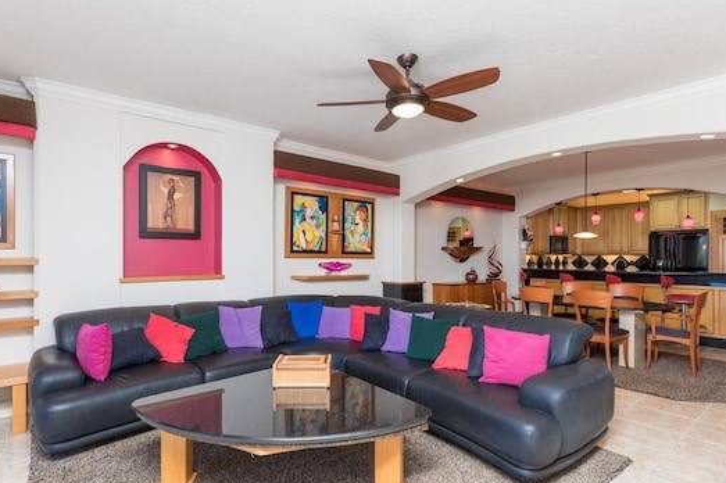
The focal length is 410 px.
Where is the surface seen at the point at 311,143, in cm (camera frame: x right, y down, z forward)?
(-65, -122, 510)

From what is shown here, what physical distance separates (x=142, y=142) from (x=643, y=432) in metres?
4.85

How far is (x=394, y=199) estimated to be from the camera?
19.7 ft

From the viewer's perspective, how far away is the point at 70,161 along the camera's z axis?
11.0ft

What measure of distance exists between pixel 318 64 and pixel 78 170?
2.24 meters

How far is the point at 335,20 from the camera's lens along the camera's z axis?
2.44m

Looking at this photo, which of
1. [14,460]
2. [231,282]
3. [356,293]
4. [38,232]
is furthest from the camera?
[356,293]

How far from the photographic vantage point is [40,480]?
2193mm

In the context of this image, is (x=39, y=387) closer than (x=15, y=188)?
Yes

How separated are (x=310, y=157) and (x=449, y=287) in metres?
3.28

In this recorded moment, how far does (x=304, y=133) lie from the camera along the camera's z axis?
4.68 metres

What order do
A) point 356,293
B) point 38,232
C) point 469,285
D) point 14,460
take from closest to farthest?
1. point 14,460
2. point 38,232
3. point 356,293
4. point 469,285

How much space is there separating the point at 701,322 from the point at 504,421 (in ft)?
18.6

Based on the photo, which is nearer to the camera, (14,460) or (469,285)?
(14,460)

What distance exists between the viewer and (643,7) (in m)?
2.39

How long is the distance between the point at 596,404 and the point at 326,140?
380 cm

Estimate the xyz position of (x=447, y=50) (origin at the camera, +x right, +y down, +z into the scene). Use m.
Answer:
(0.56, -1.28, 2.82)

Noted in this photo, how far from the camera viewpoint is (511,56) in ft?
9.64

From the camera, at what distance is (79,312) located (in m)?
3.17

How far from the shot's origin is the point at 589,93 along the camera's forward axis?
142 inches

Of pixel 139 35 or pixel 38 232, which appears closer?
pixel 139 35

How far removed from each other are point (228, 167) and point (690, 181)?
20.9 ft

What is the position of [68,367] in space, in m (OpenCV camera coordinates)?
(-1.98, 0.84, 2.60)
